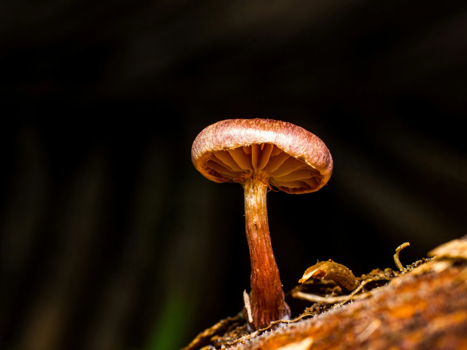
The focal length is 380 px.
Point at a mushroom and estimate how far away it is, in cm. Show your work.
Pixel: (257, 175)
Opposite edges: (258, 118), (270, 322)
Size in pixels = sqrt((270 - 258)^2 + (322 - 118)^2) = 204 px
Actual size: about 3.2 cm
Distance from the camera = focal length * actual size / size in pixels = 380 * 3.2 / 204 = 6.0 cm
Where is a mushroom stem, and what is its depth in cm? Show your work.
Pixel: (262, 257)
Opposite edges: (252, 177), (269, 323)
Size in pixels = sqrt((269 - 252)^2 + (323 - 177)^2) = 147 px
Actual size: about 2.3 cm
Distance from the camera = focal length * actual size / size in pixels = 380 * 2.3 / 147 = 5.9 cm
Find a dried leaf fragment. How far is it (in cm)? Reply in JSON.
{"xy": [332, 274], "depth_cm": 5.4}
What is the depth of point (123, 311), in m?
0.079
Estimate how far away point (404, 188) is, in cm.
7.2
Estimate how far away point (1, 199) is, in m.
0.082
